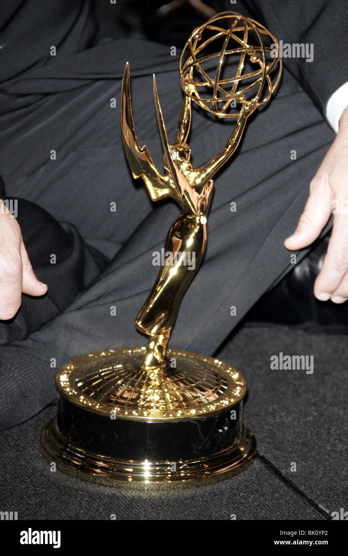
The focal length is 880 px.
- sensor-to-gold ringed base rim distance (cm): 73.8
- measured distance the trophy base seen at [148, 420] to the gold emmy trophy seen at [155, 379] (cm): 6.2
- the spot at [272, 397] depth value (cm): 93.8
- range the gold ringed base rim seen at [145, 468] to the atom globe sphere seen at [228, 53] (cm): 36.5
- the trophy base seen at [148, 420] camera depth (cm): 72.9
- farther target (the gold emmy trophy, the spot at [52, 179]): spot at [52, 179]
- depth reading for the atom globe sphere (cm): 77.5
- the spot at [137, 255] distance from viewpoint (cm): 92.6
